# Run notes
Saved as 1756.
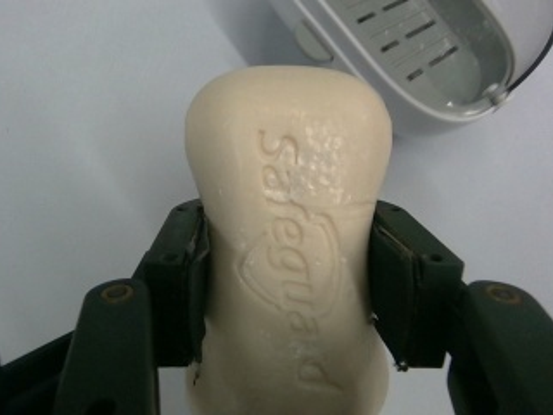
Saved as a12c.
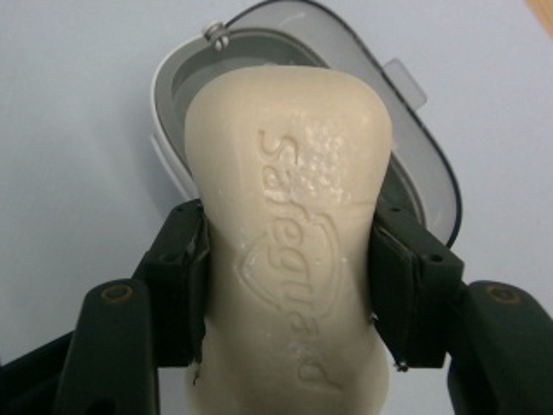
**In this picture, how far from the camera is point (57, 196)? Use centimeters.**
Its depth is about 16.9 centimeters.

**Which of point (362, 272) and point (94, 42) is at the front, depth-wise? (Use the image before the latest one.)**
That would be point (362, 272).

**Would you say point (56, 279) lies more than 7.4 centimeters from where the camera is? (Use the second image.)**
Yep

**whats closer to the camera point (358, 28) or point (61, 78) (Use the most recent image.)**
Point (61, 78) sits closer.

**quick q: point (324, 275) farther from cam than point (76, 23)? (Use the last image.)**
Nope

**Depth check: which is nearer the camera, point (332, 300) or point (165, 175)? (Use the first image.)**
Point (332, 300) is in front.

